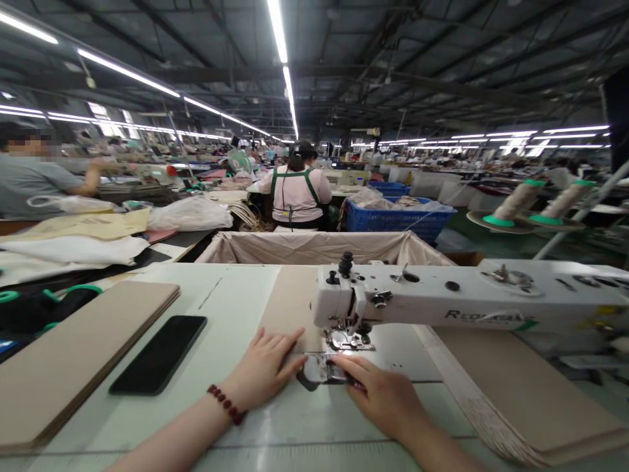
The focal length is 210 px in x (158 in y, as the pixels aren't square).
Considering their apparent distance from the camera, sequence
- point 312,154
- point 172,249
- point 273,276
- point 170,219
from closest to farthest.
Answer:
point 273,276 → point 172,249 → point 170,219 → point 312,154

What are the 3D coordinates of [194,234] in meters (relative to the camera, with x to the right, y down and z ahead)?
(-0.541, -0.006, 0.936)

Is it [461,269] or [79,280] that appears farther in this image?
[79,280]

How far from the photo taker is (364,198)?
4.690 ft

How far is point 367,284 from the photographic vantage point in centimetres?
28.2

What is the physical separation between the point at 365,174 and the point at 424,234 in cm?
82.1

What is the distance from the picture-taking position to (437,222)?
4.808ft

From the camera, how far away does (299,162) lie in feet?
4.31

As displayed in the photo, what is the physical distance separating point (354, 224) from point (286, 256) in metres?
0.73

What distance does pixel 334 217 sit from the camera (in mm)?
1894

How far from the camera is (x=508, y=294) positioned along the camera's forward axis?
0.28 meters

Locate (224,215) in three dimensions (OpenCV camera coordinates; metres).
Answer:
(-0.455, -0.135, 1.056)

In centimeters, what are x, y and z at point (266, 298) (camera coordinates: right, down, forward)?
(-11.6, 20.2, 50.1)

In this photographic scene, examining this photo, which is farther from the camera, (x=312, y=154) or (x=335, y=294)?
(x=312, y=154)

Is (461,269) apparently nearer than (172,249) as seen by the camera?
Yes

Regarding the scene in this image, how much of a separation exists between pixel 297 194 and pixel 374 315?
124.7 cm

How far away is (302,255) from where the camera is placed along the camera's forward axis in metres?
1.04

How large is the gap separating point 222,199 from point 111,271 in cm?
99.6

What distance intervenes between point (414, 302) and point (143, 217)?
3.534ft

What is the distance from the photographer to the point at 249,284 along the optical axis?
21.75 inches

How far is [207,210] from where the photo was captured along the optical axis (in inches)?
38.73

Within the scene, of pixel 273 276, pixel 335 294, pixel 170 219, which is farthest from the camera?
pixel 170 219

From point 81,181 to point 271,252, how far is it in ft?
4.85
